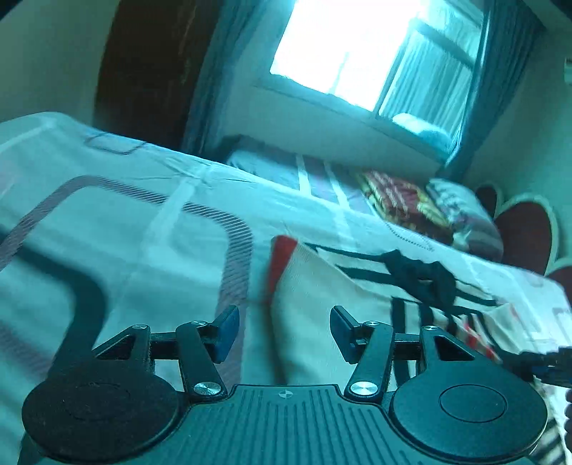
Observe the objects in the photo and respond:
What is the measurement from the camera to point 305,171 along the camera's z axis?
148.5 centimetres

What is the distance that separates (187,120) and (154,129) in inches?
9.62

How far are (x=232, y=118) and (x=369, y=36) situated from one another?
3.793ft

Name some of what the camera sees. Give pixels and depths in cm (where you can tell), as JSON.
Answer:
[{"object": "cream knitted sweater", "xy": [322, 315]}, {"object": "bright window", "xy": [343, 54]}, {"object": "dark wooden door", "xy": [150, 68], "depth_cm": 129.0}, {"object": "small black garment", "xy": [422, 272], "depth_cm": 33.3}, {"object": "patterned bed sheet", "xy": [118, 229], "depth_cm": 22.0}]

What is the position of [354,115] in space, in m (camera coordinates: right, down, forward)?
(0.476, -0.919, 1.627)

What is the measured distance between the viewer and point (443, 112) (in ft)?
6.079

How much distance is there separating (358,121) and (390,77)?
437mm

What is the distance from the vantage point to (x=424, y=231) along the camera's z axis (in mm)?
1307

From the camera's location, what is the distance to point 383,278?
0.991ft

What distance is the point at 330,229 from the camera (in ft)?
1.181

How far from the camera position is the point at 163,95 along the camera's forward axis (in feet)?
4.640

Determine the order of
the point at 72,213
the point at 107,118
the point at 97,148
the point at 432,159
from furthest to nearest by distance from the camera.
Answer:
the point at 432,159 → the point at 107,118 → the point at 97,148 → the point at 72,213

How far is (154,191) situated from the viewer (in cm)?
28.7

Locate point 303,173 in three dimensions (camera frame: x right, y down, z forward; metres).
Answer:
(0.107, -0.421, 1.441)

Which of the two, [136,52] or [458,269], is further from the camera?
[136,52]

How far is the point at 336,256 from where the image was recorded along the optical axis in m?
0.309

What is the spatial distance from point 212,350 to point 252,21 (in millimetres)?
1738

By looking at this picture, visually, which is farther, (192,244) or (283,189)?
(283,189)
